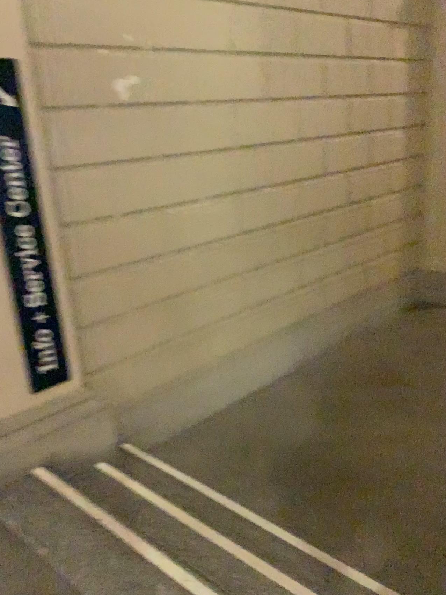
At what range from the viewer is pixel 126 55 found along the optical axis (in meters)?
2.98

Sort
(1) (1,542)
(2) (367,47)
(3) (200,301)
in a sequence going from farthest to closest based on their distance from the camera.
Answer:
1. (2) (367,47)
2. (3) (200,301)
3. (1) (1,542)

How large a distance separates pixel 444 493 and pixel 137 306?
197 centimetres

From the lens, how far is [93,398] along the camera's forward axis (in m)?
2.96

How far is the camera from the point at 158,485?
2876 mm

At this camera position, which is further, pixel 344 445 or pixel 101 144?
pixel 344 445

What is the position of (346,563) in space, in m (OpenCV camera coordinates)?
(0.55, 1.17, 2.45)

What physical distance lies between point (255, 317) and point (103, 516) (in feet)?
7.02

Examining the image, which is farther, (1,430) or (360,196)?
(360,196)

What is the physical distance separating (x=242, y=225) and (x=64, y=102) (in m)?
1.50

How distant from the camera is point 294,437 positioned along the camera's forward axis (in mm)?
3545

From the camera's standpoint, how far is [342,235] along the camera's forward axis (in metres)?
4.77

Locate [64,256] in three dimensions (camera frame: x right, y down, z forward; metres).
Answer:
(-0.82, -0.21, 2.90)

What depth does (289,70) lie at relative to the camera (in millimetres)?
3923

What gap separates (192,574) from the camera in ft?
6.92

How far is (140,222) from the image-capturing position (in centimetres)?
323

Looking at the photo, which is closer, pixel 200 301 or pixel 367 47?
pixel 200 301

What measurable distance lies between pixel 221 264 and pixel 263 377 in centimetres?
102

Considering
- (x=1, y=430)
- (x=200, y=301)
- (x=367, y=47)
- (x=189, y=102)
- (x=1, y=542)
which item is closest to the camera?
(x=1, y=542)

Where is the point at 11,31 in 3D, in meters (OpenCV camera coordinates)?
(-0.88, -1.11, 2.37)

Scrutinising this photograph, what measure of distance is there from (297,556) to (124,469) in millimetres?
1029

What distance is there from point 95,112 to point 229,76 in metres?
1.03

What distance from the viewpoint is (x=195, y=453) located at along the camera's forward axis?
11.3ft
